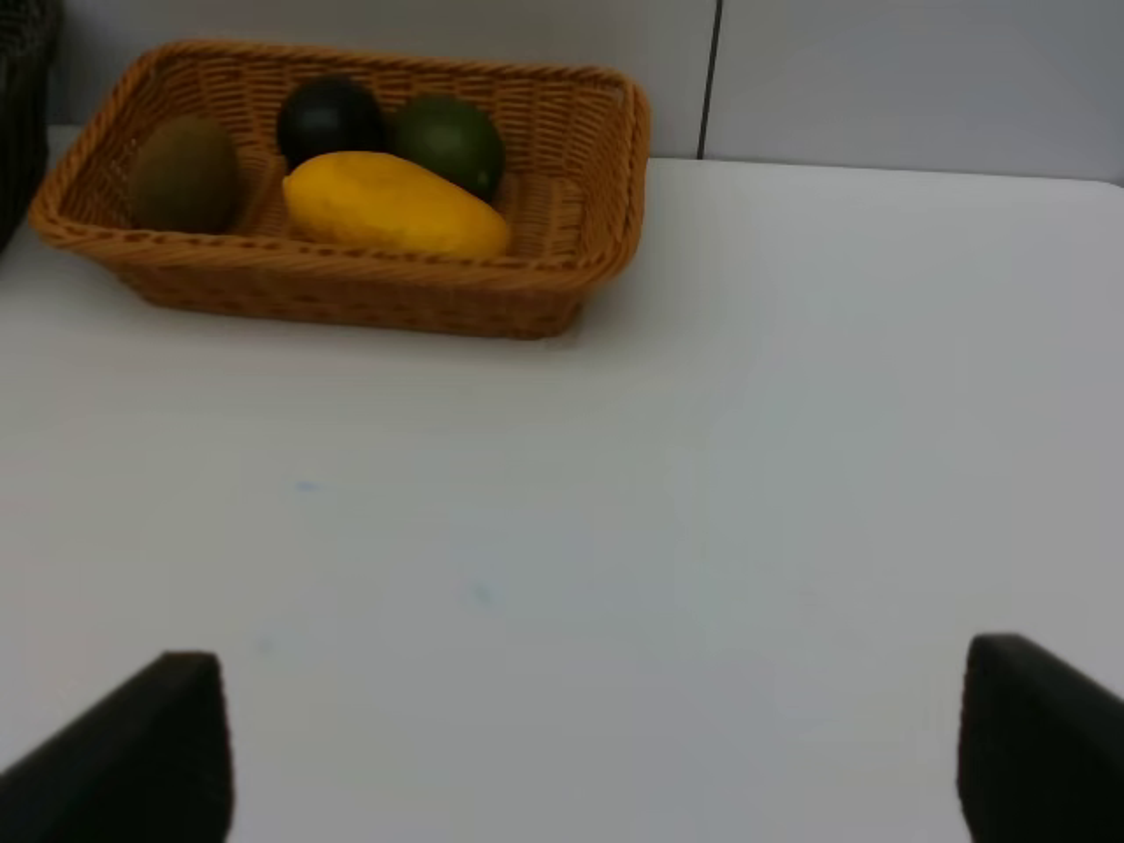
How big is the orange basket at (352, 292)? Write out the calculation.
Actual span ≈ 29.7 cm
Edges: (57, 167), (644, 209)
Span in the image = √((644 - 57)² + (209 - 167)²) = 589 px
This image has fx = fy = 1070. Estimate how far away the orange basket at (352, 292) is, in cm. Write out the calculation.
Depth = focal length × actual span / span in the image = 1070 × 29.7 / 589 = 54.0 cm
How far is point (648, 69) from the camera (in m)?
0.656
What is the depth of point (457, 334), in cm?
56.3
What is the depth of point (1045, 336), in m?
0.582
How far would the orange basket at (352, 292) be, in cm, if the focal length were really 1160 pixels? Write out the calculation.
Depth = focal length × actual span / span in the image = 1160 × 29.7 / 589 = 58.5 cm
